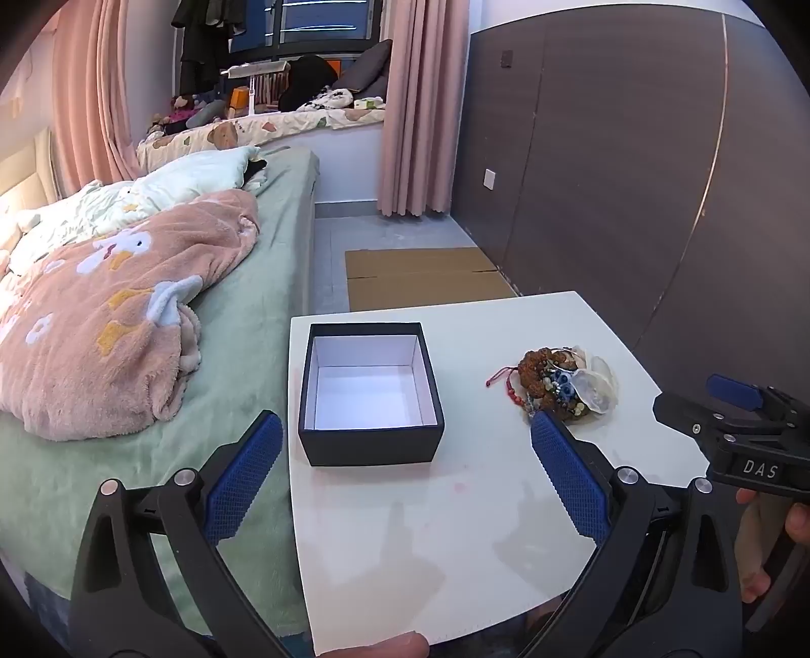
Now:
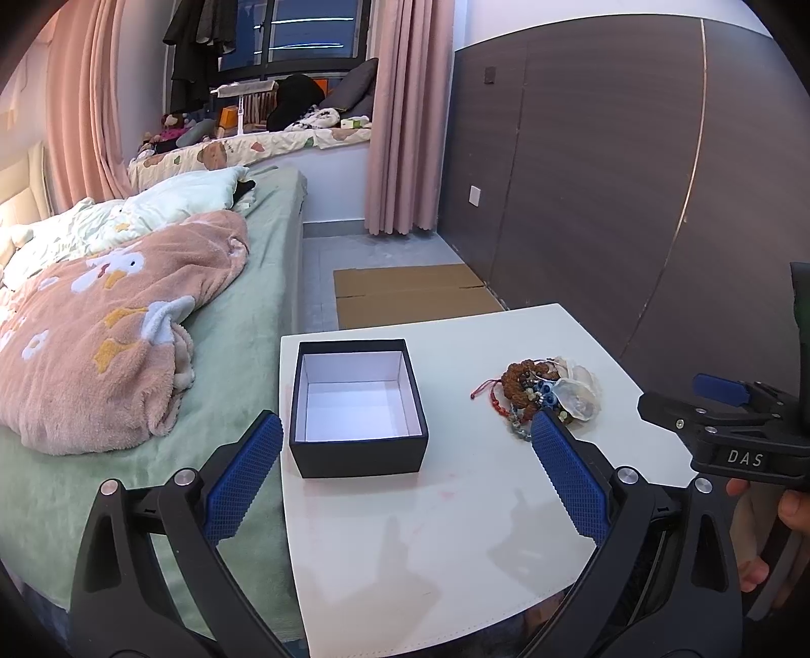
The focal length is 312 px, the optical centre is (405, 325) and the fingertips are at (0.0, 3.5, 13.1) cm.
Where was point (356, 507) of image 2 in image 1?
[365, 498]
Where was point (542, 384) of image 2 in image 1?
[560, 374]
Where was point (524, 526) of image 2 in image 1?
[530, 521]
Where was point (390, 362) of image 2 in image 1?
[405, 346]
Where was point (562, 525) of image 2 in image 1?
[564, 523]
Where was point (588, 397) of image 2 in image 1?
[605, 389]
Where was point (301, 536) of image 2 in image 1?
[308, 527]
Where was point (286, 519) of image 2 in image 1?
[293, 508]
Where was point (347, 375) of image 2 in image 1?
[360, 359]
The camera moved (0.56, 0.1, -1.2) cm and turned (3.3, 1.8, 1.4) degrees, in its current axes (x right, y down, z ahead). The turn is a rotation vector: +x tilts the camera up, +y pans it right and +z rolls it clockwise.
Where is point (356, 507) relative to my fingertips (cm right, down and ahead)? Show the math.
Match in image 1: (365, 498)
Lens distortion: too large to triangulate
Estimated depth ≈ 22.3 cm
Right of the camera ≈ -4.0 cm
Down from the camera ≈ 15.1 cm
From the fingertips = (right, down, depth) − fingertips = (-4.0, 15.1, 22.3) − (0.0, 3.5, 13.1) = (-4.0, 11.6, 9.2) cm
Would closing now pinch that exact spot? no
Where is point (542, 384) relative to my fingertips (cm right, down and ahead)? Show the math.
Match in image 1: (560, 374)
Lens distortion: too large to triangulate
Estimated depth ≈ 31.0 cm
Right of the camera ≈ 14.9 cm
Down from the camera ≈ 6.4 cm
From the fingertips = (right, down, depth) − fingertips = (14.9, 6.4, 31.0) − (0.0, 3.5, 13.1) = (14.9, 2.9, 17.9) cm
Would closing now pinch that exact spot? no
